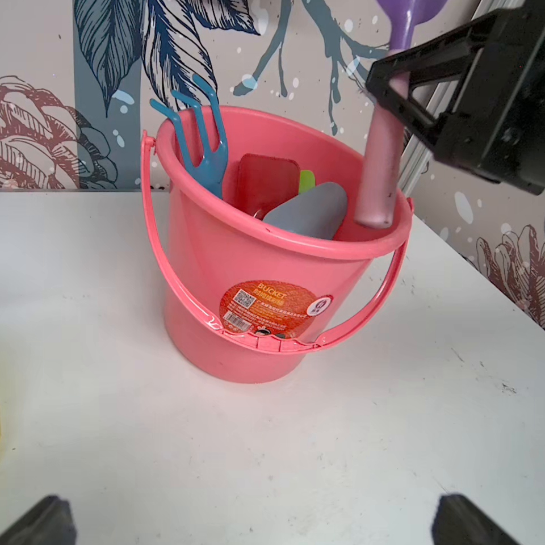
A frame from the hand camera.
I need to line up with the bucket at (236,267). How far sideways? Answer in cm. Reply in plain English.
Close to 1.3 cm to the left.

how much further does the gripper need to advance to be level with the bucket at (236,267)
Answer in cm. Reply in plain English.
The bucket at (236,267): 17.3 cm.

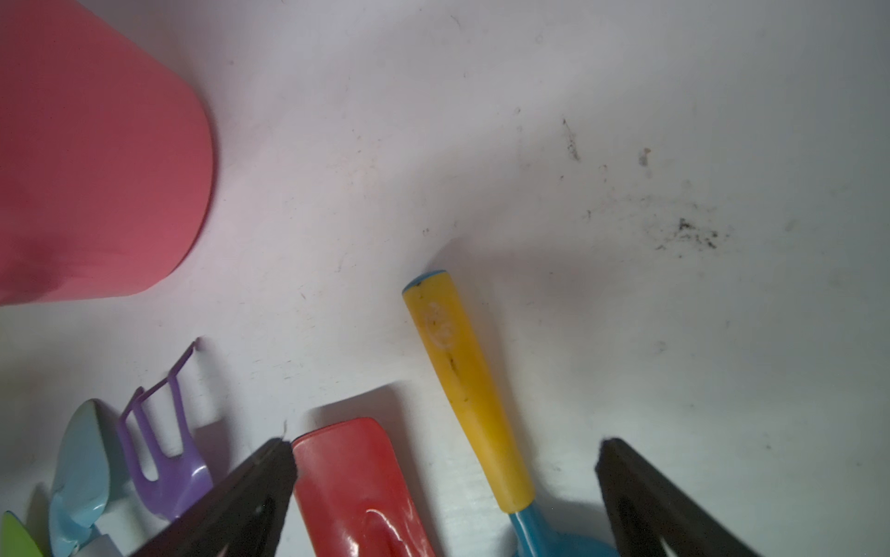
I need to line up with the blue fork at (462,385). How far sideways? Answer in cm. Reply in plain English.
Close to 0.6 cm to the right.

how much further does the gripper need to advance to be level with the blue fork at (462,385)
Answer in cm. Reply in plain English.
The blue fork at (462,385): 4.0 cm.

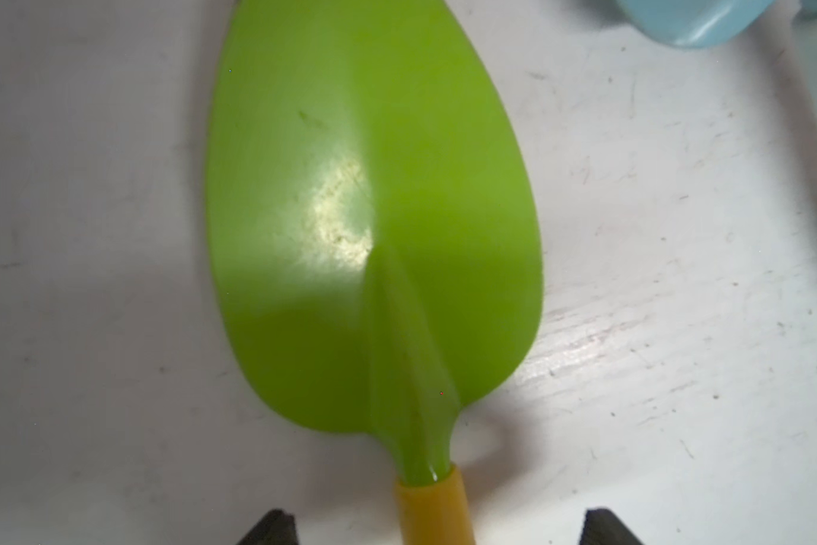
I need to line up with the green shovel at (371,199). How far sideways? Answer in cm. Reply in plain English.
Close to 1.4 cm to the left.

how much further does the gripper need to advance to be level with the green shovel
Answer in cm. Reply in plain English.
The green shovel: 2.0 cm.

